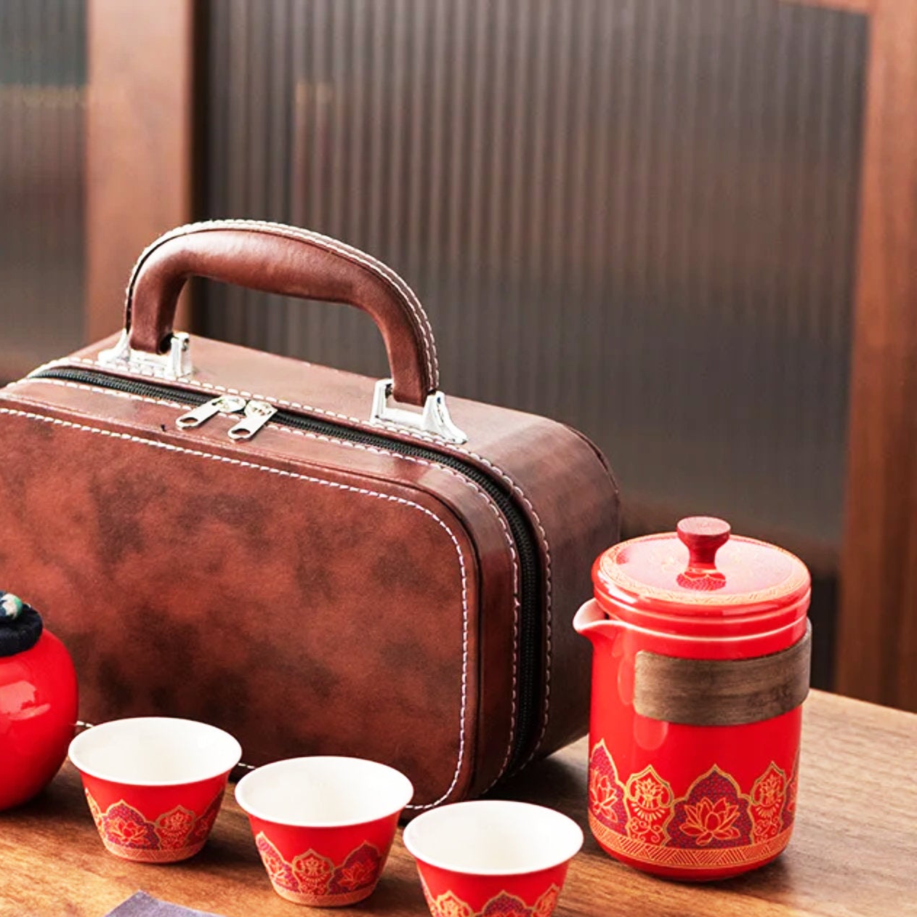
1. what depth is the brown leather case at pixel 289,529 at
112 centimetres
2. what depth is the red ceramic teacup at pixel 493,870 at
103 centimetres
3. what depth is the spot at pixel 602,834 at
109 centimetres
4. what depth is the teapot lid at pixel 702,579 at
106 centimetres
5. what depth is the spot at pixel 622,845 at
108 centimetres
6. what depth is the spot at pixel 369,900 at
106 centimetres
